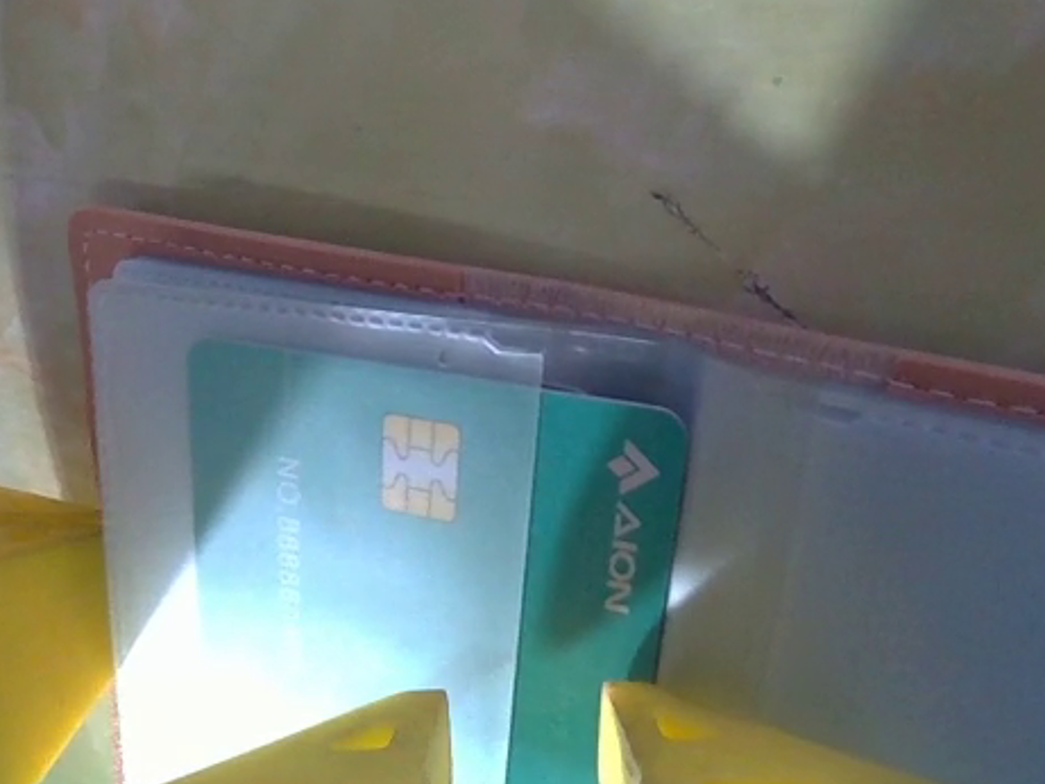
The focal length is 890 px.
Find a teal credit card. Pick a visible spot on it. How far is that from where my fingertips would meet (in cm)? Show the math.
Where the fingertips would meet: pixel (526, 729), depth ≈ 9.3 cm
Teal credit card: pixel (610, 456), depth ≈ 8.7 cm
Forward = object depth - fingertip depth = 8.7 - 9.3 = -0.6 cm
Right of the fingertips ≈ 0.8 cm
Down from the fingertips ≈ -2.9 cm
Distance = √(forward² + right² + down²) = √((-0.6)² + 0.8² + (-2.9)²) = 3.1 cm
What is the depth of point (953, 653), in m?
0.08
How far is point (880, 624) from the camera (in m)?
0.08
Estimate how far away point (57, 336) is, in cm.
13.0
